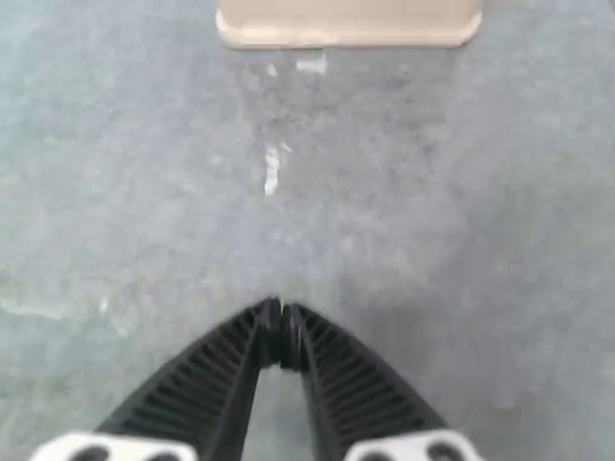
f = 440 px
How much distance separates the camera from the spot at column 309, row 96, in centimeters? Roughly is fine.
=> 21 cm
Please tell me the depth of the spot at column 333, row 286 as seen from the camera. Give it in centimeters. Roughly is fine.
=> 17 cm
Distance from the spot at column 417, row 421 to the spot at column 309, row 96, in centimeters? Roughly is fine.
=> 16 cm
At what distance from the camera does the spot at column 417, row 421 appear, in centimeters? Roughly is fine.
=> 8 cm
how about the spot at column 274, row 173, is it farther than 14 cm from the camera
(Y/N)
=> Y
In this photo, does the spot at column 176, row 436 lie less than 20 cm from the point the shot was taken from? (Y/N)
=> Y
